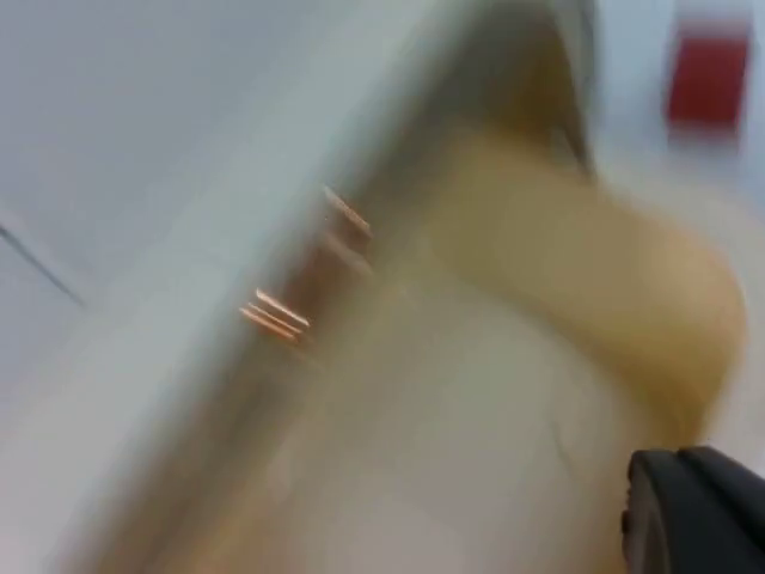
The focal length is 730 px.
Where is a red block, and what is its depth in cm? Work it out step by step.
Location: (710, 71)
Edges: (702, 127), (714, 33)
Size in pixels = √((714 - 702)² + (127 - 33)²) = 95 px
Actual size ≈ 6.1 cm
Depth = focal length · actual size / size in pixels = 730 · 6.1 / 95 = 46.9 cm
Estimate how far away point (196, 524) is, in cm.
44.8
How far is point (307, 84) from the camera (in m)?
0.574
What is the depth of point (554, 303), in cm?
49.0
